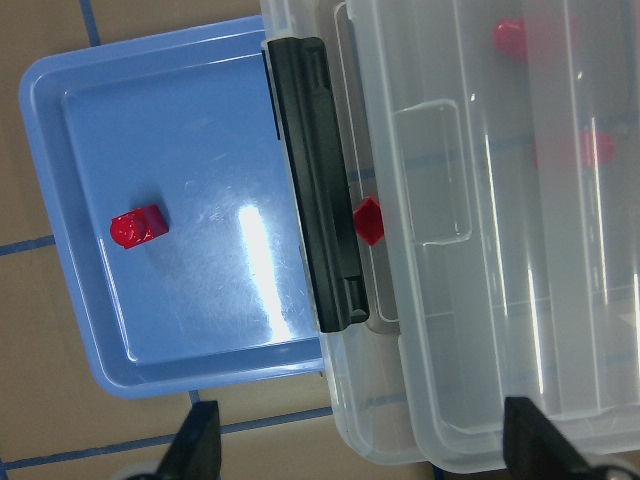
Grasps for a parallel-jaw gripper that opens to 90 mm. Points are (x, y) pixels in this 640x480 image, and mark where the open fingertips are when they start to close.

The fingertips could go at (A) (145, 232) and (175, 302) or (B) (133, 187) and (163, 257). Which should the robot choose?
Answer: B

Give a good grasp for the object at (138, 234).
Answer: [[110, 245], [165, 199]]

